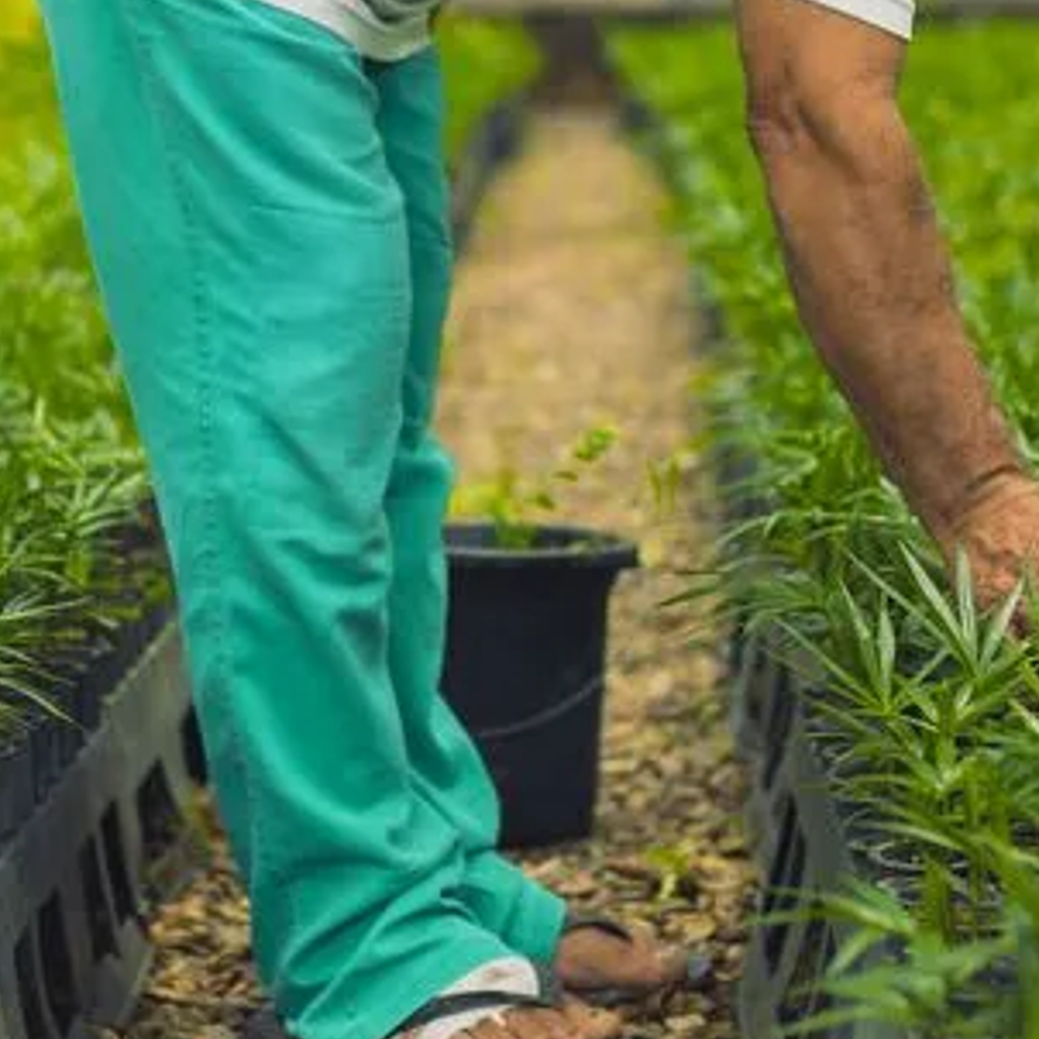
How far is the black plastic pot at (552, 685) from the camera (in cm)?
354.1
